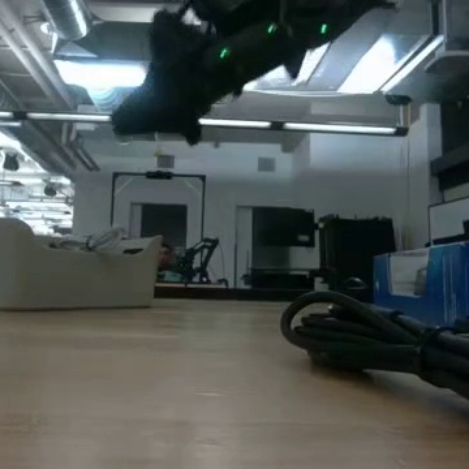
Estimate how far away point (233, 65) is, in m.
0.445
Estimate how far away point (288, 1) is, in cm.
44.0
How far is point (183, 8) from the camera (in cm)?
44.1
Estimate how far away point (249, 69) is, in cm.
45.4
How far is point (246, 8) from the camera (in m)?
0.468
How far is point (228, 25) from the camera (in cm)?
47.7
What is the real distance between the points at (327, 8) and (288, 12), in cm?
3.9
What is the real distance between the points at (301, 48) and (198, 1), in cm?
13.3
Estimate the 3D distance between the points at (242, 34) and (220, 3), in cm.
4.9
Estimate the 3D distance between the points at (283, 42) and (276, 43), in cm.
0.8
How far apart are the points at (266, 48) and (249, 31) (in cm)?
2.5
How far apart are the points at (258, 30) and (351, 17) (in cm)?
10.4
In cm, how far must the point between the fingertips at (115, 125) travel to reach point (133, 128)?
2.2
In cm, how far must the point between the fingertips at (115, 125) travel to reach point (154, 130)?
4.4
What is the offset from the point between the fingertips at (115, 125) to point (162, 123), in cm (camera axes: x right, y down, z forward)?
4.9, -0.7, 1.8
